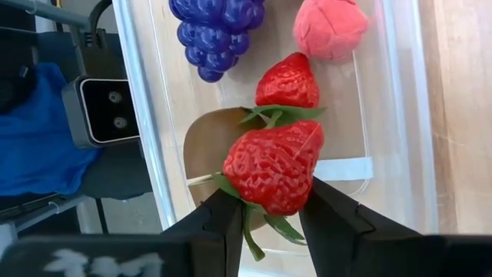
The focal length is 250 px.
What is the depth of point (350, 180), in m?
0.136
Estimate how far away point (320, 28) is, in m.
0.103
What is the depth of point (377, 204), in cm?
13.2
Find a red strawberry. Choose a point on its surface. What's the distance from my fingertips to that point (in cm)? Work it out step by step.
Where the fingertips would meet: at (272, 183), depth ≈ 10.9 cm
Red strawberry: at (274, 154), depth ≈ 8.1 cm
Forward = object depth - fingertip depth = 8.1 - 10.9 = -2.8 cm
Right of the fingertips ≈ -0.2 cm
Down from the fingertips ≈ -1.4 cm
Straight-line distance = sqrt(forward^2 + right^2 + down^2) = sqrt((-2.8)^2 + (-0.2)^2 + (-1.4)^2) = 3.1 cm
